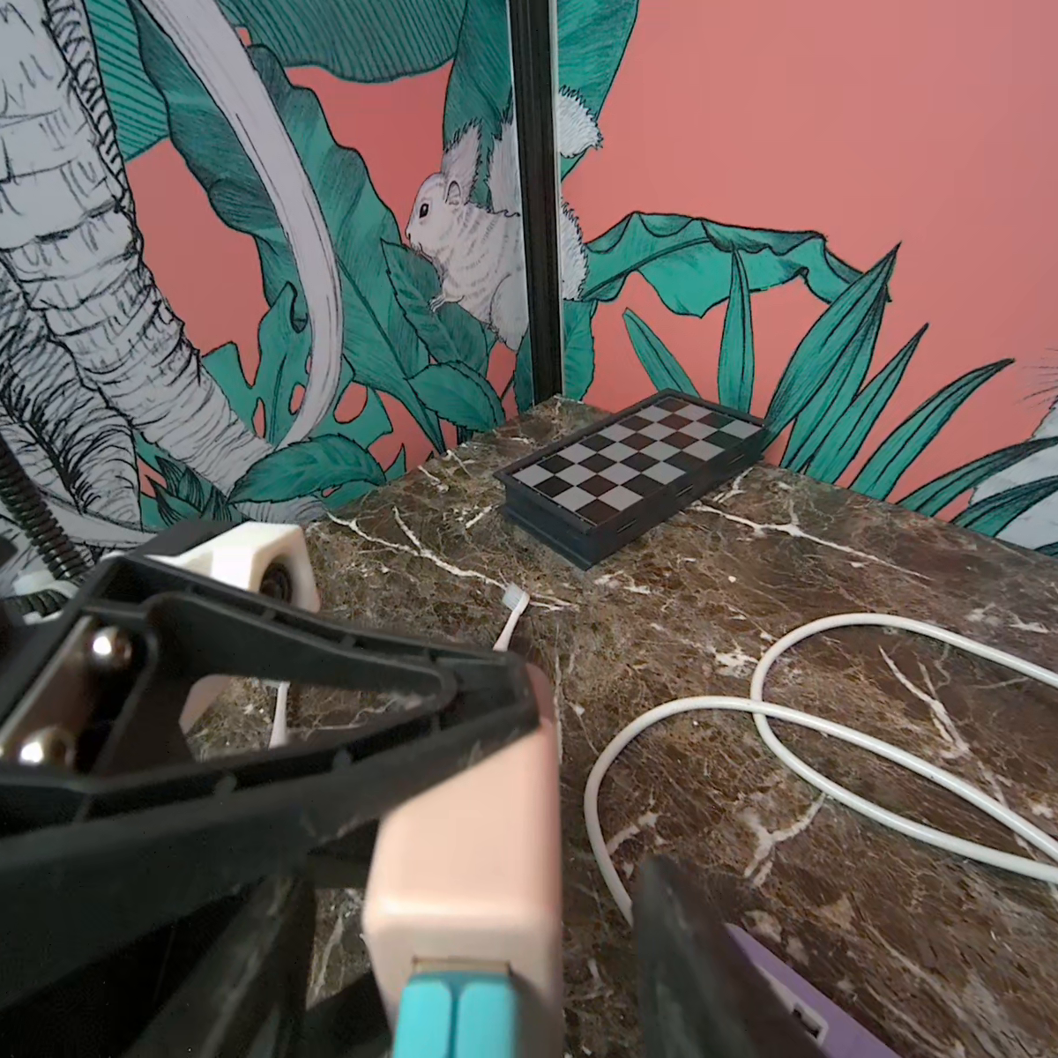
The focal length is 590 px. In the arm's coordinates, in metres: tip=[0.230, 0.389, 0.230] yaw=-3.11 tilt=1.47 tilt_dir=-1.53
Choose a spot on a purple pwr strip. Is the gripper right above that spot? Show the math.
Purple pwr strip: pixel (825, 1026)
Where the gripper would land: (471, 882)
Error right in the image ~ 0.112 m
Error up in the image ~ 0.045 m (measured parallel to the ground, though from here the point appears below the landing spot)
Image right, in the arm's axes = (cos(yaw), sin(yaw)) = (cos(-3.11), sin(-3.11)) = (-1.000, -0.032)
Image up, in the arm's axes = (-sin(yaw), cos(yaw)) = (0.032, -1.000)
Move = error right * image right + error up * image up = 0.112 * (-1.000, -0.032) + 0.045 * (0.032, -1.000) = (-0.111, -0.049) m
Goal = tip + move = (0.230, 0.389) + (-0.111, -0.049) = (0.119, 0.340) m
Distance to move = sqrt((-0.111)**2 + (-0.049)**2) = 0.121 m
Lined up (within 0.02 m)? 0.121 >= 0.02, so no
